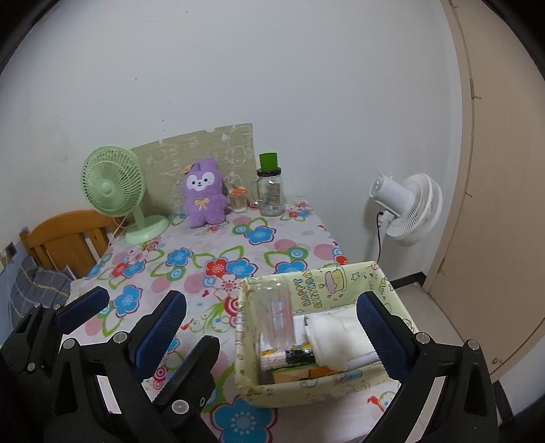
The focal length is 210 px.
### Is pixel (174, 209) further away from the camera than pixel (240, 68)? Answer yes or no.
Yes

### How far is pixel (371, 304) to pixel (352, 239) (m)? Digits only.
0.877

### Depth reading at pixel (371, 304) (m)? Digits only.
0.094

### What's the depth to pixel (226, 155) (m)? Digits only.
0.671

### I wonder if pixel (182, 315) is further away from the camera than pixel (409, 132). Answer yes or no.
No

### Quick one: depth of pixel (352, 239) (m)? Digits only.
0.910

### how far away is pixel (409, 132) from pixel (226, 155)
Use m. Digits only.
0.761

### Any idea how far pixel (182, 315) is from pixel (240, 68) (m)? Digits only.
0.718

